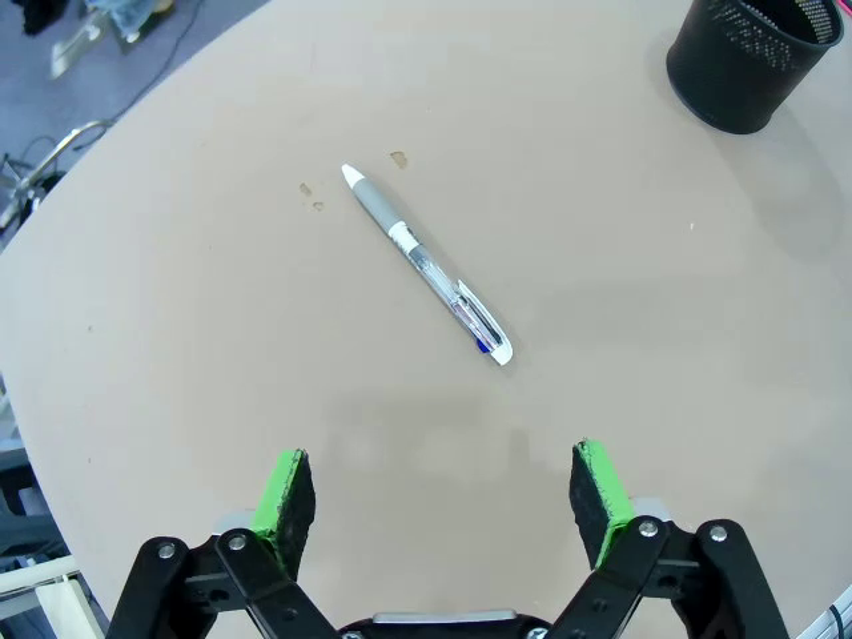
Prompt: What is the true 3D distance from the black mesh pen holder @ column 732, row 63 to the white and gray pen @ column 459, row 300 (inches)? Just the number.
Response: 7.5

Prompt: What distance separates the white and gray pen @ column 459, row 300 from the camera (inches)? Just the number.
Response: 9.5

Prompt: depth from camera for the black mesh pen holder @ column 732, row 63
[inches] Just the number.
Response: 7.2

